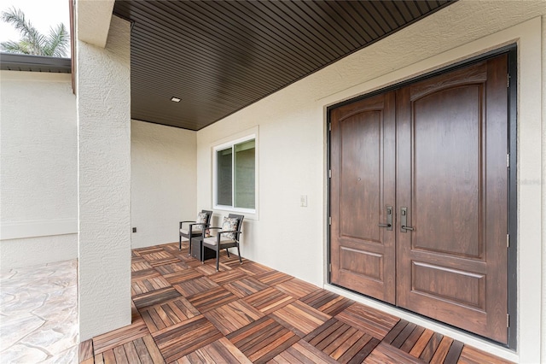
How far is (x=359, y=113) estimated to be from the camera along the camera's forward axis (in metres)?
2.57

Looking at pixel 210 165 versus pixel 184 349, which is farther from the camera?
pixel 210 165

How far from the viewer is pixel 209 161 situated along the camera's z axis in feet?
17.4

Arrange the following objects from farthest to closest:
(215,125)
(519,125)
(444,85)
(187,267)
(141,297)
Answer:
(215,125) > (187,267) > (141,297) > (444,85) > (519,125)

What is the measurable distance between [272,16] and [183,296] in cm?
309

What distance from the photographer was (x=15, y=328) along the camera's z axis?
208cm

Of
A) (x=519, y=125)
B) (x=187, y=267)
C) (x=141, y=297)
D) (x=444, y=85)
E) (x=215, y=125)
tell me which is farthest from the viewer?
(x=215, y=125)

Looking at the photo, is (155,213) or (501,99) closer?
(501,99)

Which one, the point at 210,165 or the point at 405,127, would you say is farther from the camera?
the point at 210,165

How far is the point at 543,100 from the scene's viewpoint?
1536 millimetres

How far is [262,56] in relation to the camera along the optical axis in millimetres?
2594

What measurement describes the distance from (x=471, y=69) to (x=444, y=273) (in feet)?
5.65

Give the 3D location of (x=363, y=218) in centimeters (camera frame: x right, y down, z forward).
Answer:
(100, 40, 253)

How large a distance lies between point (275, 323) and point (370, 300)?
3.53 ft

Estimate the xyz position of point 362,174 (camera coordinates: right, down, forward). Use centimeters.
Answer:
(100, -8, 254)

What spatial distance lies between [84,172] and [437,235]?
312 cm

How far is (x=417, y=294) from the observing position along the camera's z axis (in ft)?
6.98

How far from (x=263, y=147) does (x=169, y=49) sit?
1873mm

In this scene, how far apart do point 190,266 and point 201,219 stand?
4.38 feet

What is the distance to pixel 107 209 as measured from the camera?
79.7 inches

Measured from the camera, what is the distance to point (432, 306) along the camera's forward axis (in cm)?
204

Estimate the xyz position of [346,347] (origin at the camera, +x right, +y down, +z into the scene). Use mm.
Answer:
(601, 1344, 1849)

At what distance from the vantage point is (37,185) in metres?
3.92
